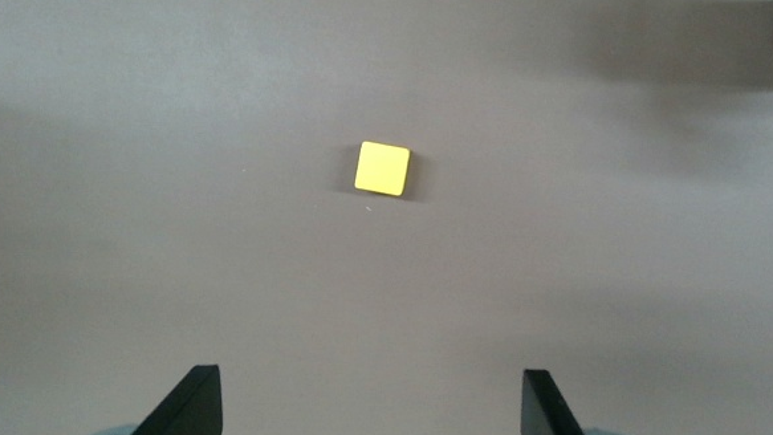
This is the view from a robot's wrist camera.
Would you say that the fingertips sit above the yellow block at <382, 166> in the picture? no
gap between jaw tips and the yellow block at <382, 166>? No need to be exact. 38 cm
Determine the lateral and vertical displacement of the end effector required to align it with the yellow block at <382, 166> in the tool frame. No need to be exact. left: 1 cm and up: 5 cm
